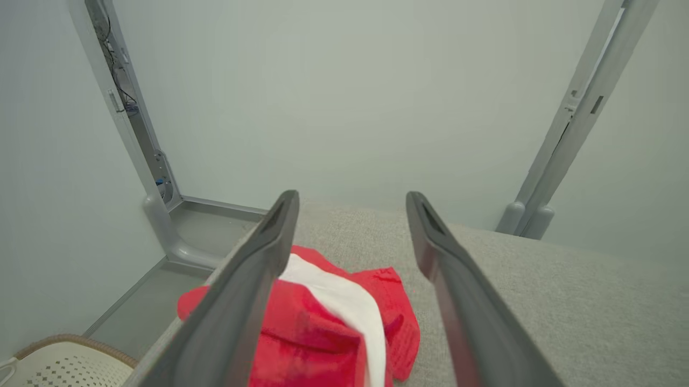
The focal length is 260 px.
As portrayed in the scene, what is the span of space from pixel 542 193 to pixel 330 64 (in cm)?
54.3

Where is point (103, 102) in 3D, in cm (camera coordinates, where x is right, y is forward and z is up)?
(-40.5, 42.6, 13.7)

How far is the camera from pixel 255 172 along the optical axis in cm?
74.4

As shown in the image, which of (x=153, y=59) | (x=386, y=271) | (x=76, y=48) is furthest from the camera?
(x=153, y=59)

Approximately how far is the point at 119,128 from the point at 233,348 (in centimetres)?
57.3

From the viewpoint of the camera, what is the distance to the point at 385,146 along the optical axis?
0.608m

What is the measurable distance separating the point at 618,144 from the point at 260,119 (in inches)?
29.86

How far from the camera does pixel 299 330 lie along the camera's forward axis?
5.45 inches

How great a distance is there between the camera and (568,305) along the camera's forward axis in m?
0.243

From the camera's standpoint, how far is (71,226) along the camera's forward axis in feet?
1.363

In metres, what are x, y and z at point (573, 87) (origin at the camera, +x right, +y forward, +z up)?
(0.410, 0.456, 0.173)

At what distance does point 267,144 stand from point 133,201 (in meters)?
0.313

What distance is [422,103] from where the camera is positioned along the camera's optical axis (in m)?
0.538

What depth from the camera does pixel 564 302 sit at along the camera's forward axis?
9.67 inches

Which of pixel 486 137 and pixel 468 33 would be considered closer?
pixel 468 33

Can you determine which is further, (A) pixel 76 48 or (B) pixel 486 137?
(B) pixel 486 137

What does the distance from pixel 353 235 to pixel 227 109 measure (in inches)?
20.53

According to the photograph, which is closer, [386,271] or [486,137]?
[386,271]

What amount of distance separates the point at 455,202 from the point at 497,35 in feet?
1.181

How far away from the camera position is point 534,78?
46.6 centimetres

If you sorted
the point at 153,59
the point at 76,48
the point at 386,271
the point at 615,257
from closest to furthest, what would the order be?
the point at 386,271 < the point at 615,257 < the point at 76,48 < the point at 153,59

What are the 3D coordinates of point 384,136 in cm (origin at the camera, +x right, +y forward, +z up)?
(9.1, 59.6, 11.0)

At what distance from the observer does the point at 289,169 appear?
0.712m
